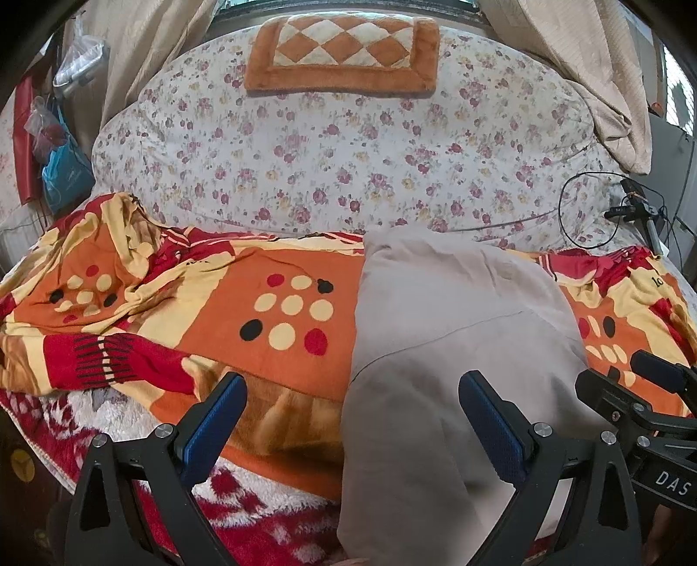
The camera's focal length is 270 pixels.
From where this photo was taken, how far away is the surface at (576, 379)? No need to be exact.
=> 137mm
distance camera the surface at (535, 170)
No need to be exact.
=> 456mm
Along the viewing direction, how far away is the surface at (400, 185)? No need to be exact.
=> 454mm
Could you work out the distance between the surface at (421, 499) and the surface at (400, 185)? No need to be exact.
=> 468mm
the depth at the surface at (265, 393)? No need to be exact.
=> 211mm
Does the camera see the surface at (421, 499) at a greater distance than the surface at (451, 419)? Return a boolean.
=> false
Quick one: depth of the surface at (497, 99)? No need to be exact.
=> 398mm
